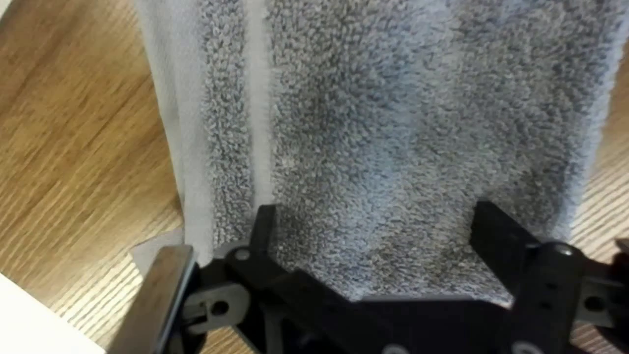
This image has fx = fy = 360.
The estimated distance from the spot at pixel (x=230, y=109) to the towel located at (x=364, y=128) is 5.8 centimeters.
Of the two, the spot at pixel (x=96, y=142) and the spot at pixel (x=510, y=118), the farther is the spot at pixel (x=96, y=142).
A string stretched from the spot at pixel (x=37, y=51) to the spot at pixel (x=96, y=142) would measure 4.5 centimeters.
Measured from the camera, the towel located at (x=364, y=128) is 15.1 centimeters away.
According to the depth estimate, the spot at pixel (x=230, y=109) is 15.4 centimeters from the camera.
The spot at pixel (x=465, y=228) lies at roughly 16.4 centimeters from the camera.
